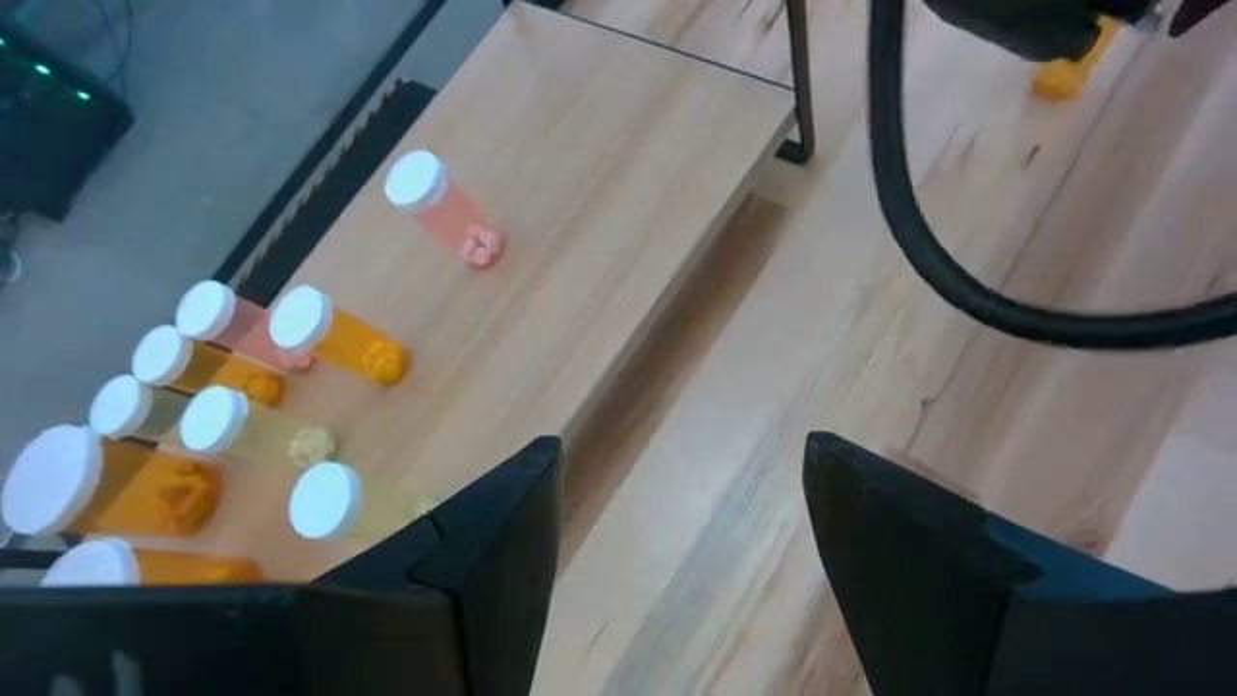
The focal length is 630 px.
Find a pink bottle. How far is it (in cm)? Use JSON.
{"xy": [422, 192], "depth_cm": 25.7}
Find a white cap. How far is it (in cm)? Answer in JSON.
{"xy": [58, 464], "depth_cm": 25.6}
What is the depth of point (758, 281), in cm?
31.4
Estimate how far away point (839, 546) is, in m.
0.09
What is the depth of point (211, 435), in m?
0.24
